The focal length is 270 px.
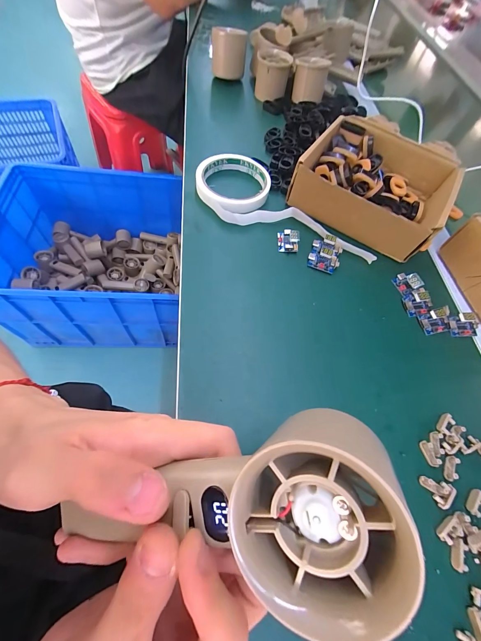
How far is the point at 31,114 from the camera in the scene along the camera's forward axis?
1006mm

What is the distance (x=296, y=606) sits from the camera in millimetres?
89

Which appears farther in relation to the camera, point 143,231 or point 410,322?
point 143,231

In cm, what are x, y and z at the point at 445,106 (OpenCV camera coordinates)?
(99.5, -103.7, 132.6)

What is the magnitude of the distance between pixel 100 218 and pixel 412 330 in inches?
41.26

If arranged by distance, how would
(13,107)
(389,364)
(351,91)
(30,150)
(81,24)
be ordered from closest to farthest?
(389,364) → (351,91) → (81,24) → (13,107) → (30,150)

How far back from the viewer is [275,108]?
1.453 feet

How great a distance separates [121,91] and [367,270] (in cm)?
89.2

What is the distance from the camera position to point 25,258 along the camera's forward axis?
2.838ft

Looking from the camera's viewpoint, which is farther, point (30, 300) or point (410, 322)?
point (30, 300)

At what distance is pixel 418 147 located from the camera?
34.6cm

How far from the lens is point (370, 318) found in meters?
0.283

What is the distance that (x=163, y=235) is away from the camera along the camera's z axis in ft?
3.487

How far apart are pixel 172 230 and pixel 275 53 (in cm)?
68.9

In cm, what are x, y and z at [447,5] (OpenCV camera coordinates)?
(66.4, -101.1, 87.9)

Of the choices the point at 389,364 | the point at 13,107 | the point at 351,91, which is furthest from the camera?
the point at 13,107

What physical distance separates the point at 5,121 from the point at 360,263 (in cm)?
138.9

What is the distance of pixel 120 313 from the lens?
2.574ft

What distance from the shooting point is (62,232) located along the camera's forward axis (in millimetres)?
972

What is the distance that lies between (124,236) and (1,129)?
0.612m

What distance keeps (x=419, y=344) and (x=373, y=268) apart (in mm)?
97

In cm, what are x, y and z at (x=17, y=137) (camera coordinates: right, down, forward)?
(-85.3, -70.2, 104.9)

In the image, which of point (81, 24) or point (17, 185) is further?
point (17, 185)
